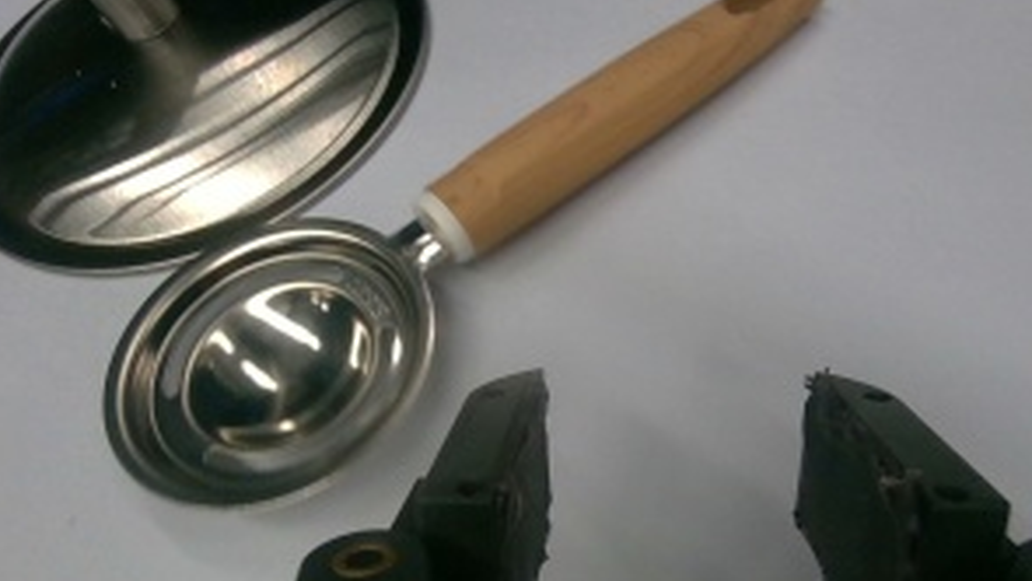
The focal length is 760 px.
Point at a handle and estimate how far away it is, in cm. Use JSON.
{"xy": [603, 117], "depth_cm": 17.8}
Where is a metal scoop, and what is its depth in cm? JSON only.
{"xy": [274, 348], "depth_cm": 16.9}
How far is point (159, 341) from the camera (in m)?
0.172
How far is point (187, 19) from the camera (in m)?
0.220
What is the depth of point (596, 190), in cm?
19.1
